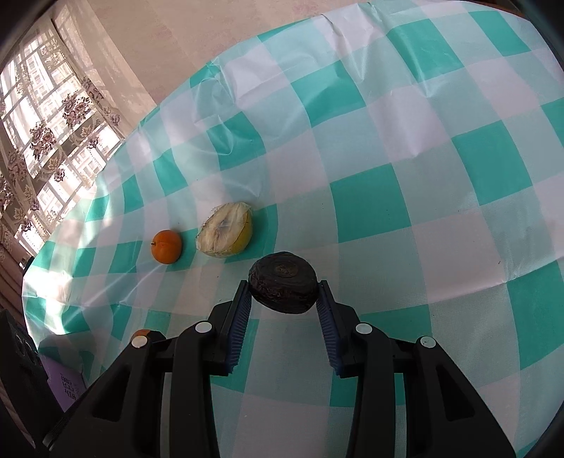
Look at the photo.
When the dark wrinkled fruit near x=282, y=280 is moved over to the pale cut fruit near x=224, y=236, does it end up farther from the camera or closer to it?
Farther.
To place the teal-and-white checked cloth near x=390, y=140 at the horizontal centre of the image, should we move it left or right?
Left.
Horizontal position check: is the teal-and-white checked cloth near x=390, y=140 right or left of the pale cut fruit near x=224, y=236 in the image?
Right.
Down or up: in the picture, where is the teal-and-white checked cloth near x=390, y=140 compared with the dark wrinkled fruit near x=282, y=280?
Up.
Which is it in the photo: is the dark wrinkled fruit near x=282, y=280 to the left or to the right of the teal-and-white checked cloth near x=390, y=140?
Left.
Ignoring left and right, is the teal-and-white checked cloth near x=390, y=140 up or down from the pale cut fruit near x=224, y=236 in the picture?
Up.
